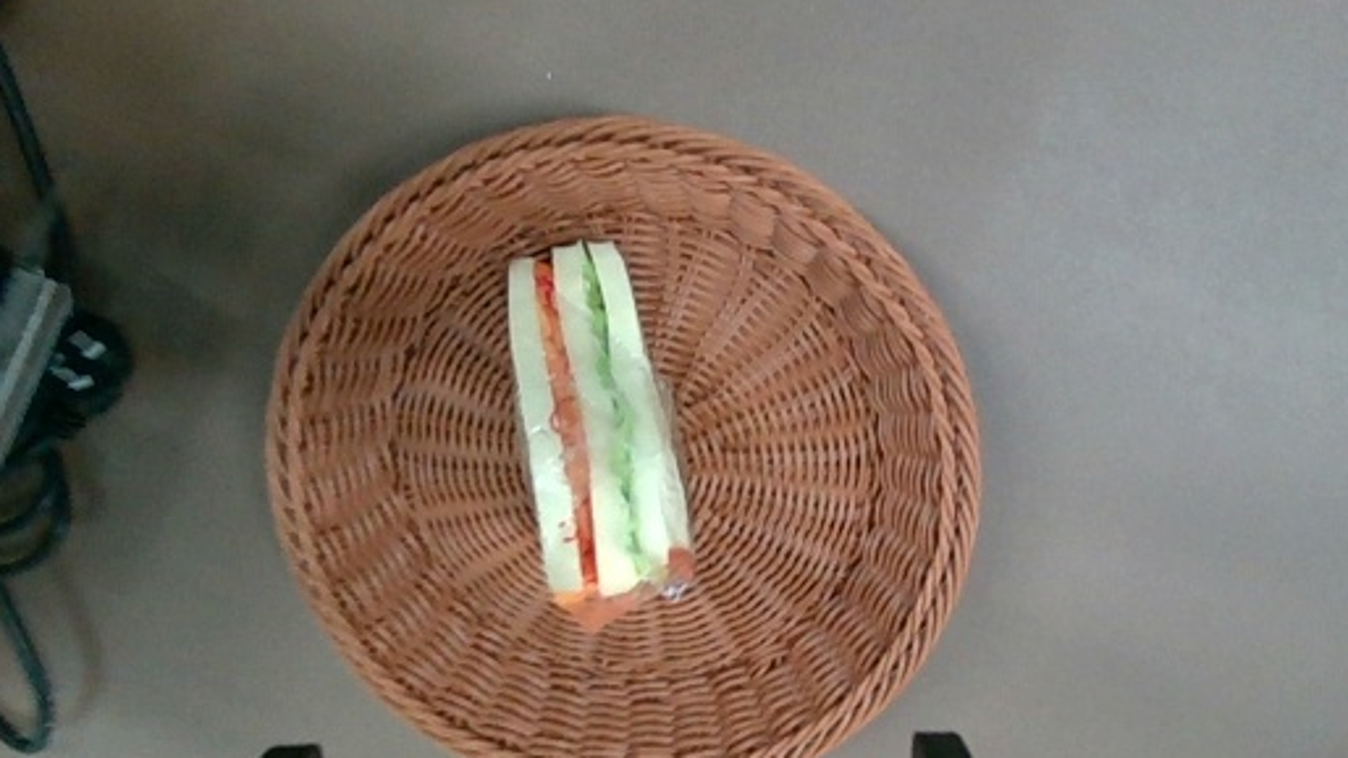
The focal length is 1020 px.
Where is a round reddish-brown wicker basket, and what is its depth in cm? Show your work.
Pixel: (814, 546)
Endpoints: (268, 460), (979, 460)
Span in pixels = 979 - 268 = 711 px
Physical span ≈ 29.0 cm
Distance from the camera = focal length * physical span / span in pixels = 1020 * 29.0 / 711 = 41.6 cm
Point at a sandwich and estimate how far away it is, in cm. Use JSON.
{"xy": [599, 418], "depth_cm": 36.9}
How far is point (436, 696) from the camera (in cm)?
45.2
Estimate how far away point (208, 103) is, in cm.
43.5
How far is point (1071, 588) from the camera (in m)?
0.482
